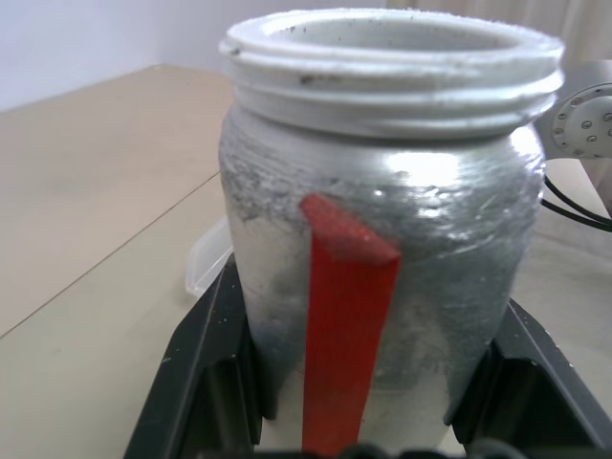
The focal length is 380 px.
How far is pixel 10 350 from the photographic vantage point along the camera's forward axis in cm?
24.1

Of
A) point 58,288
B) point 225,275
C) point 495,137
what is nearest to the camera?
point 495,137

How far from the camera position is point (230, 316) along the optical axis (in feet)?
0.211

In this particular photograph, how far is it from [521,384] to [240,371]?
45 millimetres

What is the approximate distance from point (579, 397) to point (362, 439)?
35 mm

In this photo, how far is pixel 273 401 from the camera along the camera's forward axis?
0.219ft

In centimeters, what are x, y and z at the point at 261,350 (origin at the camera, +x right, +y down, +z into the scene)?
(-0.7, 2.0, 6.2)

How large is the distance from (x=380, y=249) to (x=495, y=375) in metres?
0.031

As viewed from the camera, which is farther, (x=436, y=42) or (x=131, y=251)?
(x=131, y=251)

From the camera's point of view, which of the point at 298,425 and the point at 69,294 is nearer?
the point at 298,425

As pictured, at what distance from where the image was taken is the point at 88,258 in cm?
30.7

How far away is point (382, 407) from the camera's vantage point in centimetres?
6.0

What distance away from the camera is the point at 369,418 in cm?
6.2

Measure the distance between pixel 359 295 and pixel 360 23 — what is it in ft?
0.154

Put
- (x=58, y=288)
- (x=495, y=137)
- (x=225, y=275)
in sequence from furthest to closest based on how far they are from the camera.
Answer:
(x=58, y=288), (x=225, y=275), (x=495, y=137)

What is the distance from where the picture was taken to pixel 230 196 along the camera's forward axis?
58 millimetres

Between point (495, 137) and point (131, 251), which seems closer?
point (495, 137)

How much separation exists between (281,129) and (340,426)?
0.049 metres

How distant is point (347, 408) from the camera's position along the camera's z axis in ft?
0.197

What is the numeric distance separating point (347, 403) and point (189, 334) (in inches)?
1.10

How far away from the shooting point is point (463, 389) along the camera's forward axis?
6.4 cm

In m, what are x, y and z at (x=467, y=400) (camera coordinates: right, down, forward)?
(0.028, 0.030, 0.066)

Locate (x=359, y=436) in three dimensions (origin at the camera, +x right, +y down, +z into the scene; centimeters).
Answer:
(0.9, 3.6, 6.6)
